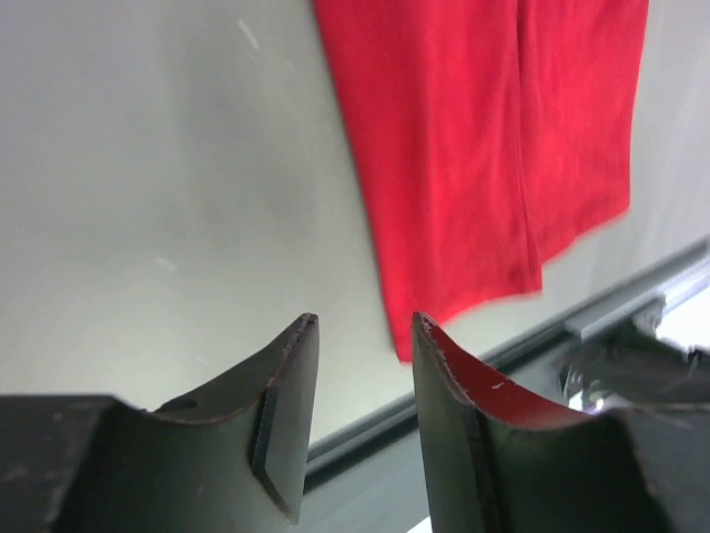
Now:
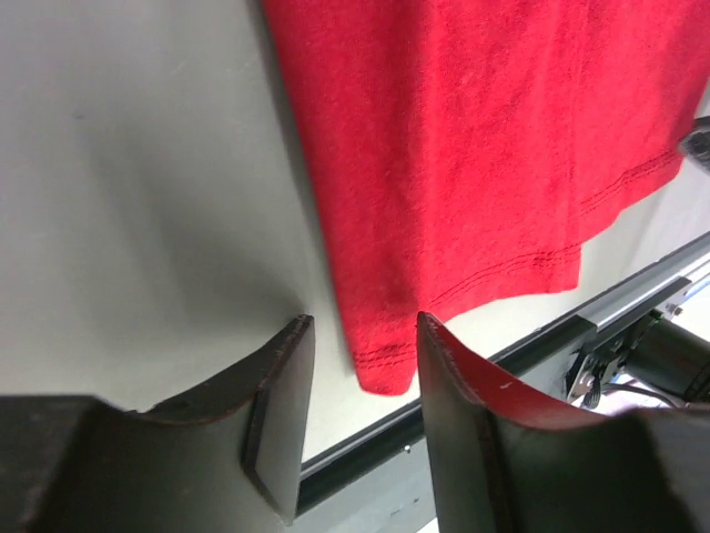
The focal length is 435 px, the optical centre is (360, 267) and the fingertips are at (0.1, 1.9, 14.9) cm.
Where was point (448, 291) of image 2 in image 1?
[454, 291]
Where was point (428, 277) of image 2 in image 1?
[441, 279]
